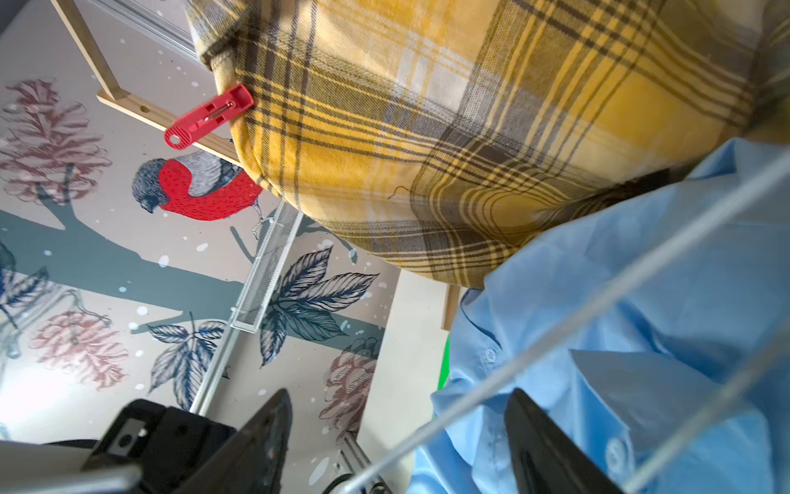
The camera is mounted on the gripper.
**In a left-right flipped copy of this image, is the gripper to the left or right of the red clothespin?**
left

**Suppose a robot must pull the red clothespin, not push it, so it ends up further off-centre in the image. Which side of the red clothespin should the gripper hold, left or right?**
left

